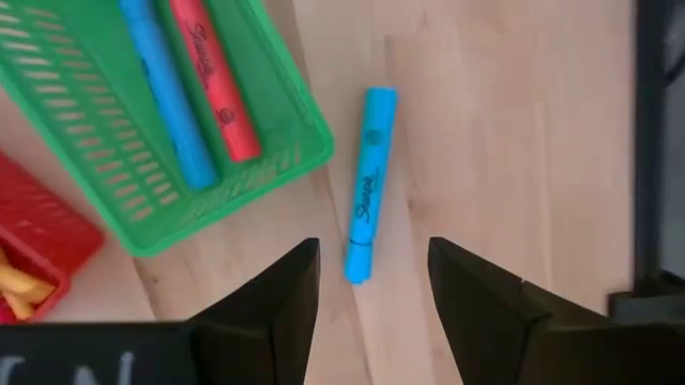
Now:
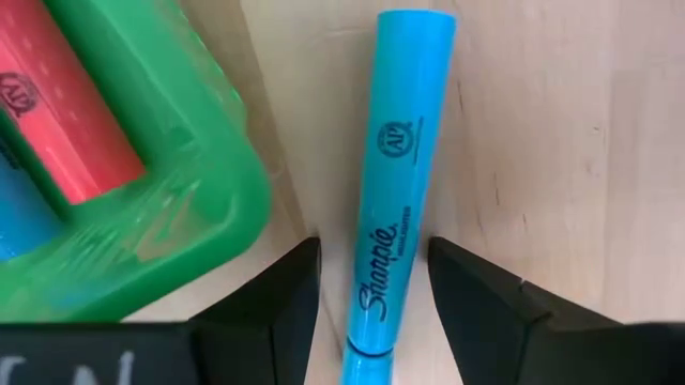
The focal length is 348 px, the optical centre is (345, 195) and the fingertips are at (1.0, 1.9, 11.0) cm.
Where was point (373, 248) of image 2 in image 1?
[363, 186]
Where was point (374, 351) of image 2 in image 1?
[362, 242]
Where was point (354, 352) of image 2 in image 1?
[352, 243]
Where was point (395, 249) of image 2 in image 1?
[373, 186]
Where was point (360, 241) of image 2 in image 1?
[359, 185]
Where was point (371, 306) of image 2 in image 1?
[362, 215]
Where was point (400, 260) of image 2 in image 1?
[375, 192]
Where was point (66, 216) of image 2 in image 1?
[221, 176]
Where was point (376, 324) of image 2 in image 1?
[364, 225]
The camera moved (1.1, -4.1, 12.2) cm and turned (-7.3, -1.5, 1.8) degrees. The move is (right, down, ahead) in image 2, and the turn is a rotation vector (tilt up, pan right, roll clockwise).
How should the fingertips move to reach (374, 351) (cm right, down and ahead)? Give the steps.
Match in image 1: (362, 242)
Lens distortion: small
Corrected for the turn = (362, 242) rotated by (7.3, 1.5, -1.8) degrees = (372, 197)
Parallax in y = 197 − 351 = -154 px
Pixels from centre = 197 − 195 = 2 px
Depth = (focal length × move down − pixels from centre × move ahead) ÷ parallax = (348 × (-4.1) − 2 × 12.2) ÷ (-154) = (-1426.8 − 24.4) ÷ (-154) = -1451.2 ÷ (-154) = 9.4 cm
Right of the camera = (x − centre x) × depth ÷ focal length = (374 − 345) × 9.4 ÷ 348 = 0.8 cm
Down from the camera = (y − centre y) × depth ÷ focal length = (351 − 195) × 9.4 ÷ 348 = 4.2 cm
From the fingertips = (right, down, depth) − fingertips = (0.8, 4.2, 9.4) − (1.0, 1.9, 11.0) = (-0.2, 2.3, -1.6) cm
Between the fingers? maybe
